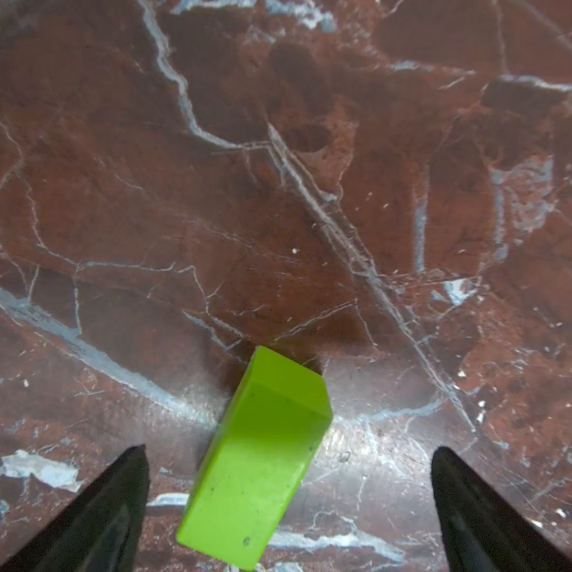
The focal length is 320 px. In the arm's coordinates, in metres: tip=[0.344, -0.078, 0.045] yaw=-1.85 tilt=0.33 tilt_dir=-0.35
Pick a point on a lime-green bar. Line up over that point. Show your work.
Lime-green bar: at (277, 420)
Going straight down, the gripper lands at: (289, 446)
Offset right in the image ≈ -0.003 m
Offset up in the image ≈ 0.008 m
Image right, in the arm's axes = (cos(yaw), sin(yaw)) = (cos(-1.85), sin(-1.85)) = (-0.276, -0.961)
Image up, in the arm's axes = (-sin(yaw), cos(yaw)) = (0.961, -0.276)
Move = offset right × image right + offset up × image up = -0.003 × (-0.276, -0.961) + 0.008 × (0.961, -0.276) = (0.009, 0.001) m
New position = tip + move = (0.344, -0.078) + (0.009, 0.001) = (0.353, -0.077) m
Distance to move = √(0.009² + 0.001²) = 0.009 m
Lined up before the move (within 0.02 m)? 0.009 < 0.02, so yes
